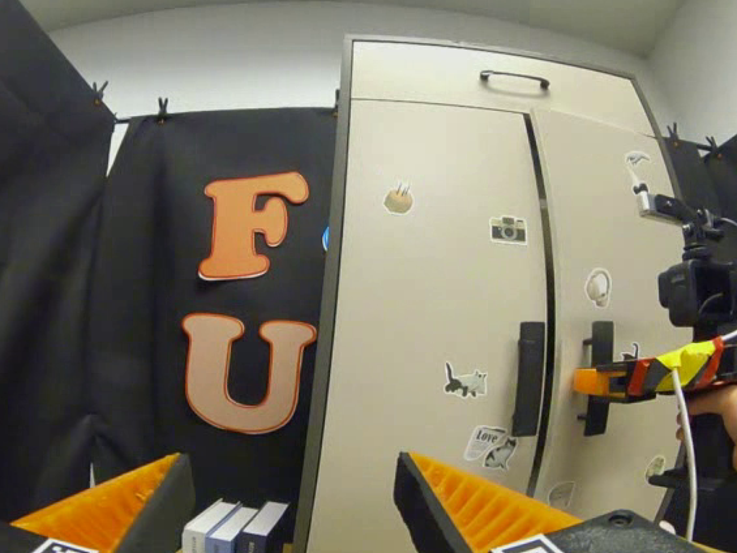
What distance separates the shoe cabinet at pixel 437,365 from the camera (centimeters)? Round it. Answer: Roughly 47 centimeters.
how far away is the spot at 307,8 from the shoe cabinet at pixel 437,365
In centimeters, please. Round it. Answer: 258 centimeters or so.
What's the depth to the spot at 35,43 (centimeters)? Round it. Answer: Approximately 66 centimeters.
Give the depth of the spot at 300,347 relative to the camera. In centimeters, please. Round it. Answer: Around 108 centimeters.
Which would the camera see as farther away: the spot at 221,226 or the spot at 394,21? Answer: The spot at 394,21 sits farther back.
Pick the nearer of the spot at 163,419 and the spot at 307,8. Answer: The closer one is the spot at 163,419.
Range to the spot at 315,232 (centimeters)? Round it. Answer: About 115 centimeters.
